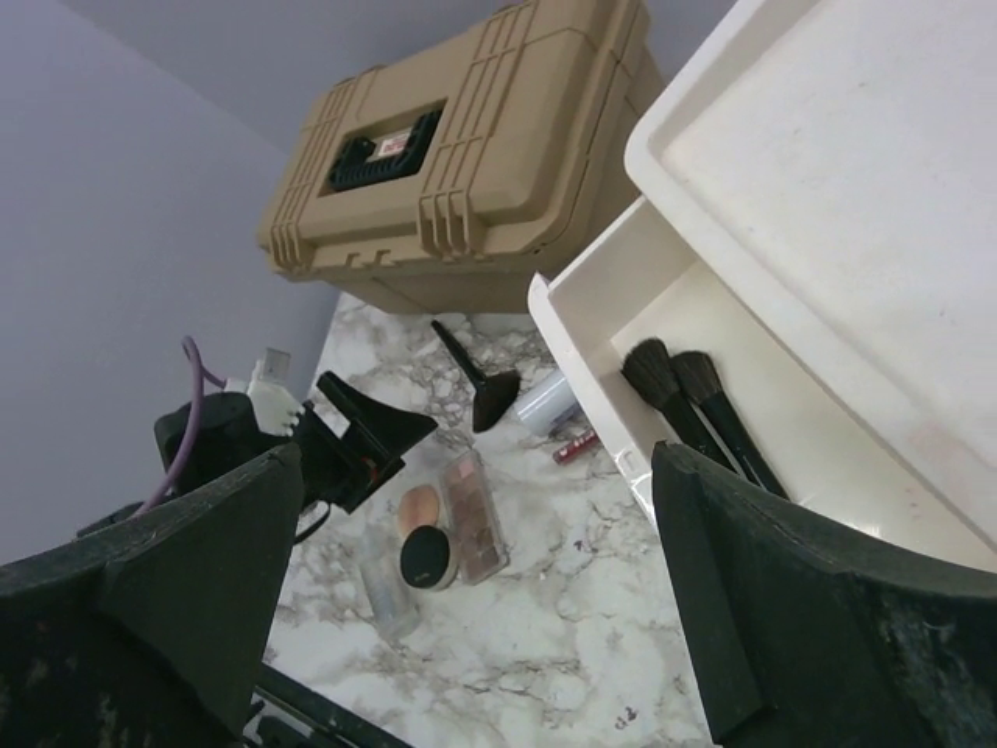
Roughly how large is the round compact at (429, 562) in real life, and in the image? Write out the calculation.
Real size ≈ 6.2 cm
Edge pixels: (429, 525), (429, 589)
Apparent size = 589 - 525 = 64 px
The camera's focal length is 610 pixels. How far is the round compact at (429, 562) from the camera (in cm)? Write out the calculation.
Depth = focal length · real size / apparent size = 610 · 6.2 / 64 = 59.1 cm
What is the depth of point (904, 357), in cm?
20.6
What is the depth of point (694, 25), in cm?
58.9
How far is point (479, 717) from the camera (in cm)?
53.6
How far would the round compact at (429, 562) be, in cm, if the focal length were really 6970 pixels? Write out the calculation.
Depth = focal length · real size / apparent size = 6970 · 6.2 / 64 = 675.2 cm
